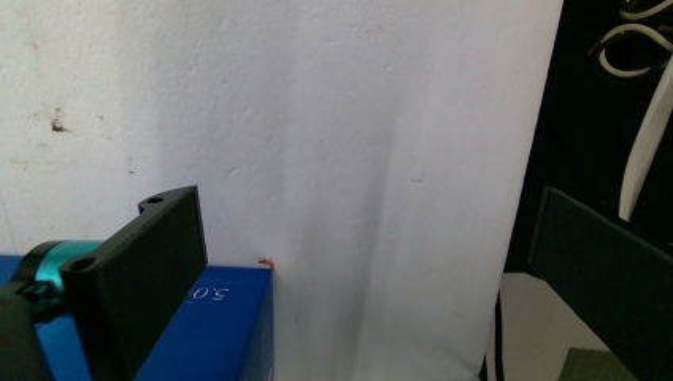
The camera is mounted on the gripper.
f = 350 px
* **range the surface at (453, 18) to the surface at (32, 67):** 21 cm.
* **distance from camera to the surface at (546, 100):** 28 cm.
* **the surface at (508, 186) observed depth:** 20 cm.
* **depth to the surface at (454, 245):** 21 cm.
* **the surface at (596, 250) range from camera:** 8 cm.
